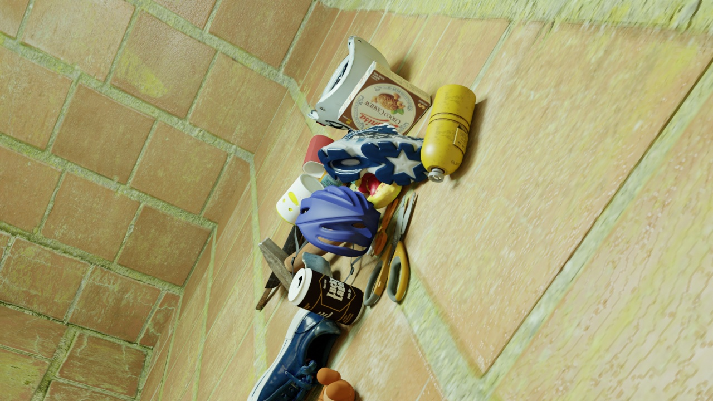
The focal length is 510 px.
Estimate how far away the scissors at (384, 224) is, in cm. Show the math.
Edge pixels: (396, 198), (374, 255)
Physical size across the line of sight ≈ 12.1 cm
Size in pixels = √((396 − 374)² + (255 − 198)²) = 61 px
Depth = focal length × physical size / size in pixels = 510 × 12.1 / 61 = 101.2 cm
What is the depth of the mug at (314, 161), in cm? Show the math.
Edge pixels: (322, 135), (312, 176)
Physical size across the line of sight ≈ 12.7 cm
Size in pixels = √((322 − 312)² + (176 − 135)²) = 42 px
Depth = focal length × physical size / size in pixels = 510 × 12.7 / 42 = 154.2 cm
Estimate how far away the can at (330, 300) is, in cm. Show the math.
Edge pixels: (291, 282), (361, 311)
Physical size across the line of sight ≈ 14.0 cm
Size in pixels = √((361 − 291)² + (311 − 282)²) = 76 px
Depth = focal length × physical size / size in pixels = 510 × 14.0 / 76 = 93.9 cm
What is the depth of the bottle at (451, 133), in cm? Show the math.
Edge pixels: (459, 85), (435, 182)
Physical size across the line of sight ≈ 16.8 cm
Size in pixels = √((459 − 435)² + (182 − 85)²) = 100 px
Depth = focal length × physical size / size in pixels = 510 × 16.8 / 100 = 85.7 cm
